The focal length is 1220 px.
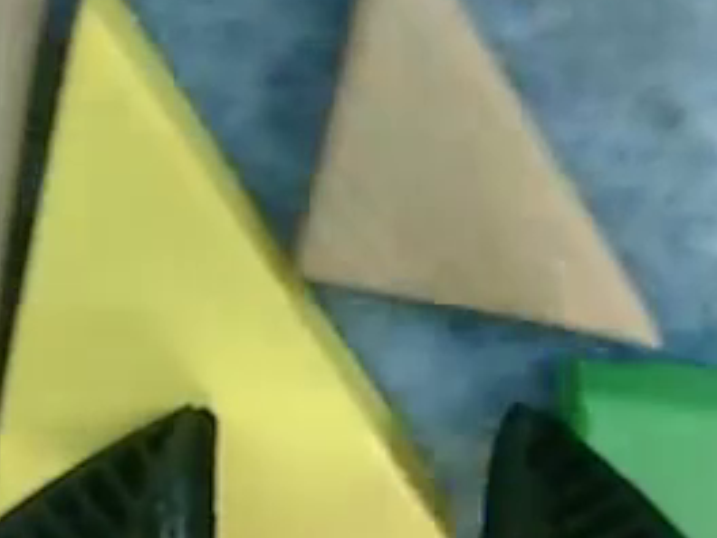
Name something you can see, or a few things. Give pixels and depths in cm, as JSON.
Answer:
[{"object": "yellow triangle", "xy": [167, 327], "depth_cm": 11.4}, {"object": "plain wooden triangle", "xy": [441, 177], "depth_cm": 10.5}]

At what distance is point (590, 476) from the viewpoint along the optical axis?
11.0 cm

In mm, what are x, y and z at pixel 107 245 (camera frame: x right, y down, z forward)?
(-23, -2, 109)

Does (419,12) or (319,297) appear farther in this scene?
(319,297)

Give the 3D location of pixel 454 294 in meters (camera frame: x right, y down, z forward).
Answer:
(0.009, 0.002, 0.111)

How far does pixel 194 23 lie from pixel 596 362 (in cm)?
5.2

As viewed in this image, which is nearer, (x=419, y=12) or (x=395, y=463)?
(x=419, y=12)

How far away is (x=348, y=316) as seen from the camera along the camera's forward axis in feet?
0.40

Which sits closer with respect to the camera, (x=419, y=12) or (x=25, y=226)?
(x=419, y=12)

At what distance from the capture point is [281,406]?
0.12 meters

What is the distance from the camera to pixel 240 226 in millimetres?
109

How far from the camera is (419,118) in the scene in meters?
0.10

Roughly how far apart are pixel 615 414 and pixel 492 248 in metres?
0.02

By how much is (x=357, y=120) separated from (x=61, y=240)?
0.096 ft

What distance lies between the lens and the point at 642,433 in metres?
0.12

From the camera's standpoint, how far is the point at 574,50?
108 millimetres

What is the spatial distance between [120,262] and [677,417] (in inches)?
2.12

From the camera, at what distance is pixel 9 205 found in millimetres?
112
